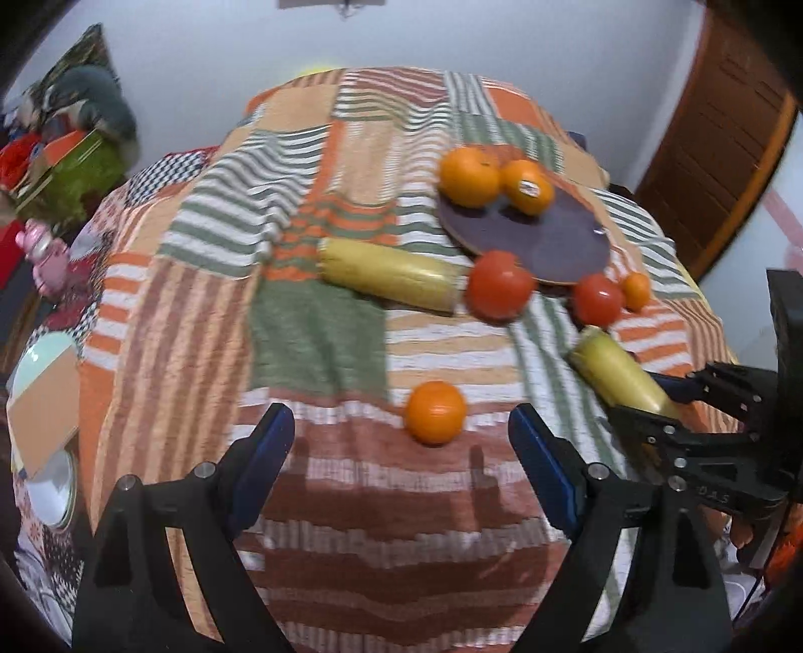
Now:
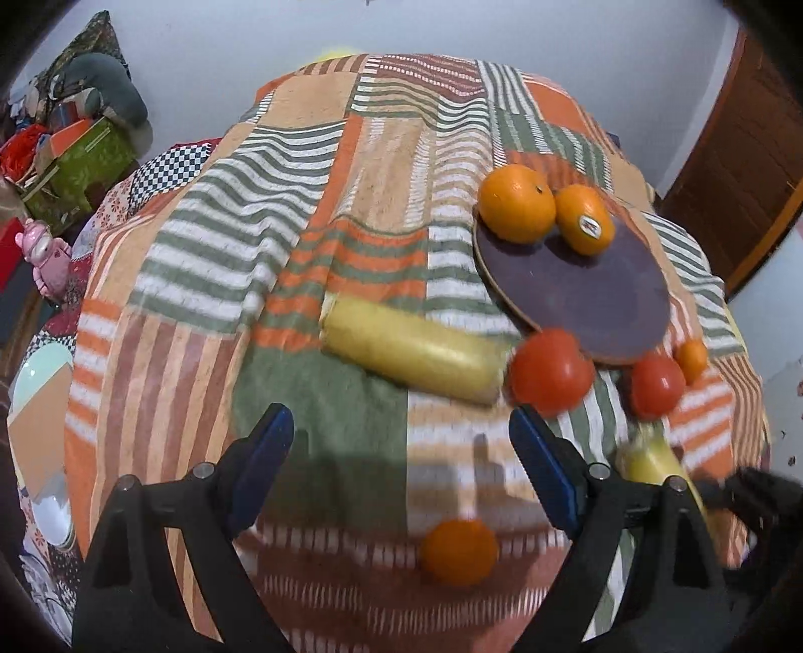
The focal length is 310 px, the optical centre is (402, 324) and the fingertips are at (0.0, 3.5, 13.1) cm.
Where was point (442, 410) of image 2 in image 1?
[414, 317]
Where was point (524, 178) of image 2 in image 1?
[470, 155]
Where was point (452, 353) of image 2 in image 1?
[419, 270]
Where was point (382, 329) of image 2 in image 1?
[366, 257]
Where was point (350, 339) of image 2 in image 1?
[342, 266]
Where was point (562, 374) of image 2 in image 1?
[503, 277]
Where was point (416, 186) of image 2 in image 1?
[389, 172]
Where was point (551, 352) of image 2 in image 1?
[493, 263]
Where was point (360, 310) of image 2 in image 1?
[349, 245]
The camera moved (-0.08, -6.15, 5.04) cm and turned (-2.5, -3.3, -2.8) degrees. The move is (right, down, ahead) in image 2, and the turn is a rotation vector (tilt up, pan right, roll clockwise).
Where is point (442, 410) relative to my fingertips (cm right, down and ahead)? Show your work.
In image 1: (414, 317)
Lens distortion: small
Without the rotation = (414, 317) rotated by (2.5, 3.3, 2.8) degrees = (433, 304)
Parallax in y = 304 - 410 = -106 px
Pixels from centre = 304 - 324 = -20 px
Depth = (focal length · move down - pixels from centre · move ahead) / parallax = (310 · (-6.15) - (-20) · 5.04) / (-106) = (-1906.5 - (-100.8)) / (-106) = -1805.7 / (-106) = 17.0 cm
Right of the camera ≈ 2.3 cm
Down from the camera ≈ 4.9 cm
Offset = (right, down, depth) - fingertips = (2.3, 4.9, 17.0) - (0.0, 3.5, 13.1) = (2.3, 1.4, 3.9) cm
If I closed now, would that point be between the fingertips? no
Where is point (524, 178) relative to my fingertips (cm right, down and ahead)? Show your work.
In image 1: (470, 155)
Lens distortion: too large to triangulate
Depth ≈ 20.6 cm
Right of the camera ≈ 9.3 cm
Down from the camera ≈ -11.2 cm
Offset = (right, down, depth) - fingertips = (9.3, -11.2, 20.6) - (0.0, 3.5, 13.1) = (9.3, -14.7, 7.5) cm
If I closed now, would that point be between the fingertips? no
